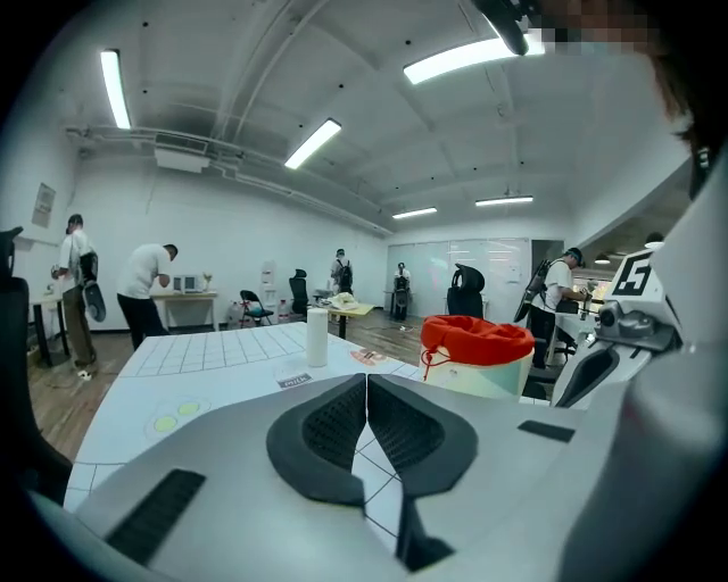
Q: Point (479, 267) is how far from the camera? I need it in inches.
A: 162 in
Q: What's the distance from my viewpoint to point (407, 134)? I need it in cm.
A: 255 cm
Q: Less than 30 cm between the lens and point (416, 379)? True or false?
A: false
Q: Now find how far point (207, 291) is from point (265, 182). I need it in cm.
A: 222 cm
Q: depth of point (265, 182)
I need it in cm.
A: 269 cm
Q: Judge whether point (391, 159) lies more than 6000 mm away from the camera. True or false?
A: false
